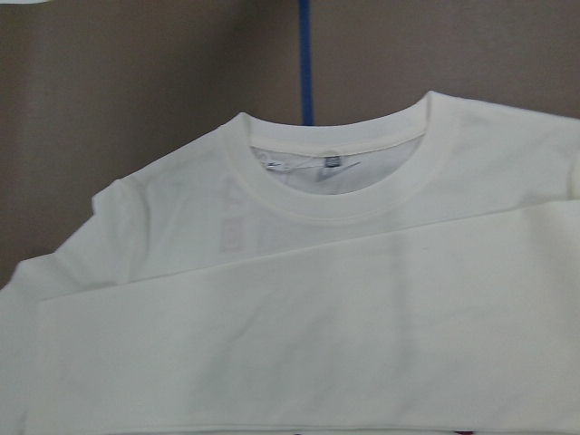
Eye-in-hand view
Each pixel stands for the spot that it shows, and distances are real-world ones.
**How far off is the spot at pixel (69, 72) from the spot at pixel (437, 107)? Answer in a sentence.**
The spot at pixel (69, 72) lies at a distance from the spot at pixel (437, 107) of about 37.2 centimetres.

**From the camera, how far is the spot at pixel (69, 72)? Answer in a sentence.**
The spot at pixel (69, 72) sits 44.1 centimetres from the camera.

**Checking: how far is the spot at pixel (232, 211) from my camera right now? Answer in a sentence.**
The spot at pixel (232, 211) lies at roughly 37.0 centimetres from the camera.

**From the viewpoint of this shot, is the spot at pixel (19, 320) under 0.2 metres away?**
no

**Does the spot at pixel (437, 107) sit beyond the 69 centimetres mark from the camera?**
no

